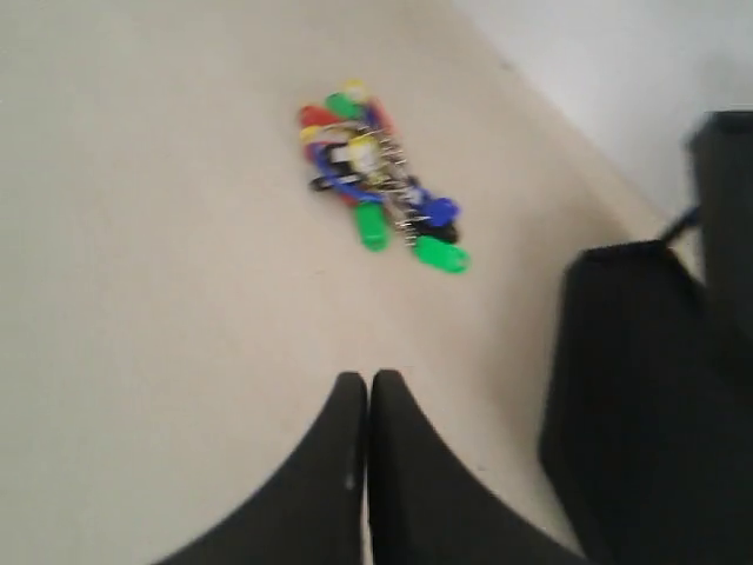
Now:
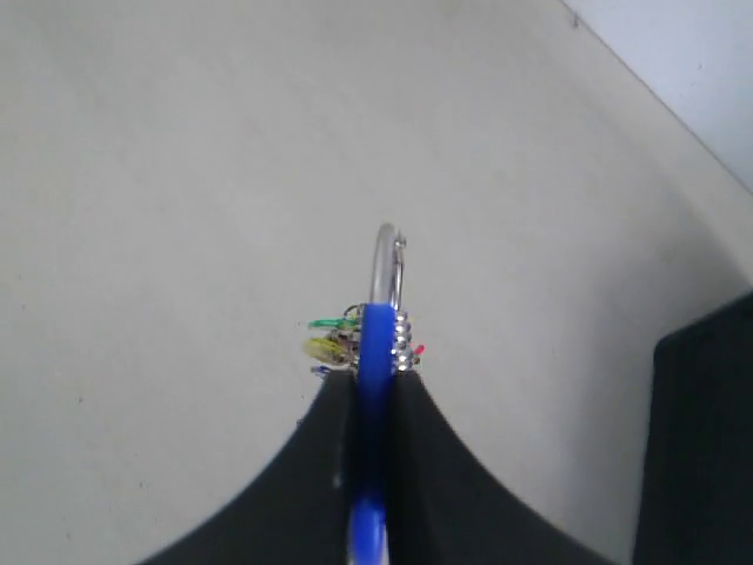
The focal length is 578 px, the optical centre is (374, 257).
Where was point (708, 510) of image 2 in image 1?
[599, 372]
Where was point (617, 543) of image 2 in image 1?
[521, 386]
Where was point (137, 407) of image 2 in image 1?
[139, 188]
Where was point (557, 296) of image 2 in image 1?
[492, 217]
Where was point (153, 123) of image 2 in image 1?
[198, 29]
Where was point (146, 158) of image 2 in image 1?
[187, 46]
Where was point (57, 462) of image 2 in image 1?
[60, 203]
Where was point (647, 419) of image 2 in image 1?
[554, 311]
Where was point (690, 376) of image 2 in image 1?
[590, 282]
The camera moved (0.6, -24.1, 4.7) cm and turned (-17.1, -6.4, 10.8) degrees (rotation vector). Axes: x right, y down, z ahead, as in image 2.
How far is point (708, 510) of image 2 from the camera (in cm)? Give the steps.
Same point in image 1: (599, 372)
Lens distortion: small
Without the rotation = (599, 372) rotated by (17.1, 6.4, -10.8) degrees = (678, 147)
Shift in y = 147 - 510 = -363 px
Pixels from centre = 147 - 257 = -110 px
Depth = (focal length × move down - pixels from centre × move ahead) / shift = (578 × (-24.1) - (-110) × 4.7) / (-363) = (-13929.8 - (-517)) / (-363) = -13412.8 / (-363) = 36.9 cm
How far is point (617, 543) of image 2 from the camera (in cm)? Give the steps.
Same point in image 1: (521, 386)
Lens distortion: small
Without the rotation = (521, 386) rotated by (17.1, 6.4, -10.8) degrees = (595, 177)
Shift in y = 177 - 543 = -366 px
Pixels from centre = 177 - 257 = -80 px
Depth = (focal length × move down - pixels from centre × move ahead) / shift = (578 × (-24.1) - (-80) × 4.7) / (-366) = (-13929.8 - (-376)) / (-366) = -13553.8 / (-366) = 37.0 cm
